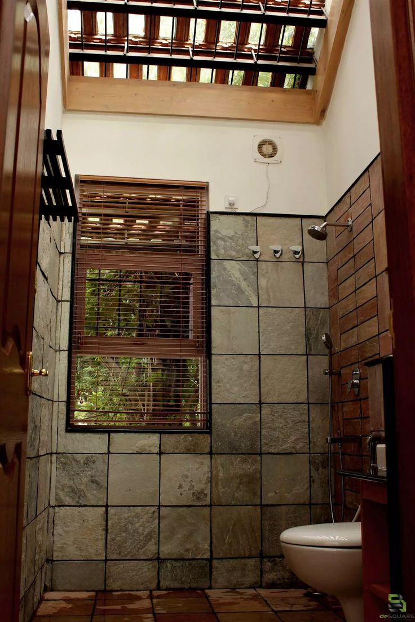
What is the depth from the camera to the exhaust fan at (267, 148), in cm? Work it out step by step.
Edges: (252, 149), (281, 149)
True size parallel to the image plane ~ 18.2 cm
Size in the image = 281 - 252 = 29 px
Focal length ~ 590 px
Distance = focal length * true size / size in the image = 590 * 18.2 / 29 = 370.3 cm
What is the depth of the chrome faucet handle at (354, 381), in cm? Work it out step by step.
Edges: (357, 367), (355, 395)
True size parallel to the image plane ~ 14.3 cm
Size in the image = sqrt((357 - 355)**2 + (395 - 367)**2) = 28 px
Distance = focal length * true size / size in the image = 590 * 14.3 / 28 = 301.3 cm
